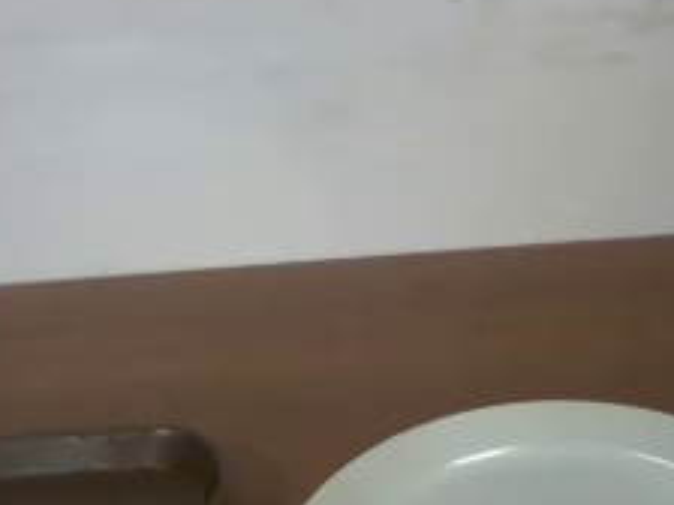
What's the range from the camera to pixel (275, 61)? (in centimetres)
59.5 cm
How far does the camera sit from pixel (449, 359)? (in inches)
19.6 in
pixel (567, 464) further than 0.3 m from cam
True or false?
True
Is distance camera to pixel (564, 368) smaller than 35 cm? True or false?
False
